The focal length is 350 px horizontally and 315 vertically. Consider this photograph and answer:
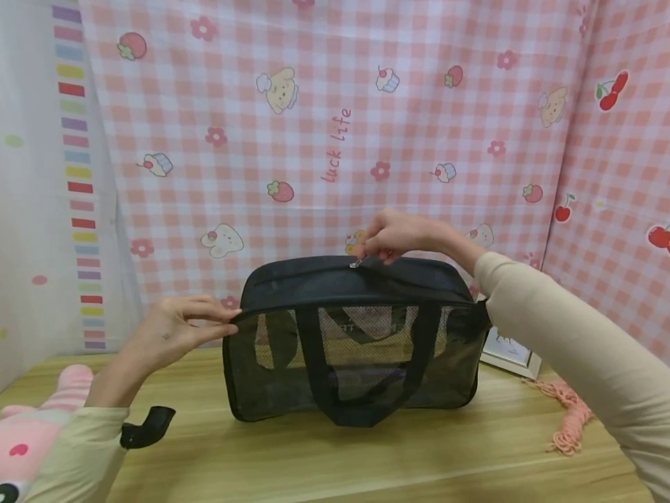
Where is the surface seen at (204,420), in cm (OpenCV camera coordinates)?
(-19.5, 28.4, 55.1)

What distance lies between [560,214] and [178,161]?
75.0 centimetres

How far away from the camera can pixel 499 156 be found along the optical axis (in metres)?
0.650

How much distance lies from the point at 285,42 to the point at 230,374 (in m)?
0.562

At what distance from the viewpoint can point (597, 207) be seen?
60.1cm

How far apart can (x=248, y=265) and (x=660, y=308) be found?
69.5cm

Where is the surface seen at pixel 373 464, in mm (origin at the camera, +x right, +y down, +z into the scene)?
(53, 319, 468)

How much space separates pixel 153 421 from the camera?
39.9cm

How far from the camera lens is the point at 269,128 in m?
0.605

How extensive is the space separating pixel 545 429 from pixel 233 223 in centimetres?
64.6

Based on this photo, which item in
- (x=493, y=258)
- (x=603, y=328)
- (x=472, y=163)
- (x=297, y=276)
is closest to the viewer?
(x=603, y=328)

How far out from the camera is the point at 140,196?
0.625 metres

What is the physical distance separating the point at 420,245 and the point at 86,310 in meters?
0.655

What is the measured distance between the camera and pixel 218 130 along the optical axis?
59.5 centimetres

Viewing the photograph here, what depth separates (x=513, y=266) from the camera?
1.012 feet

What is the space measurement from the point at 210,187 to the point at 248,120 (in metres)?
0.142

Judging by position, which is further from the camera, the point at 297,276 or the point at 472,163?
the point at 472,163

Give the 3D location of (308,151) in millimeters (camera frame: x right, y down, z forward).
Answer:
(-44, -195, 624)

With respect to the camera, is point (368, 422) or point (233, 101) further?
point (233, 101)

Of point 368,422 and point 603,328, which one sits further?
point 368,422

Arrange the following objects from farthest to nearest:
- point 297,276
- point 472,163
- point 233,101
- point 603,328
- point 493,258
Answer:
point 472,163, point 233,101, point 297,276, point 493,258, point 603,328

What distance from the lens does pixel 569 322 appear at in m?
0.258

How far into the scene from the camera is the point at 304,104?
1.975 ft
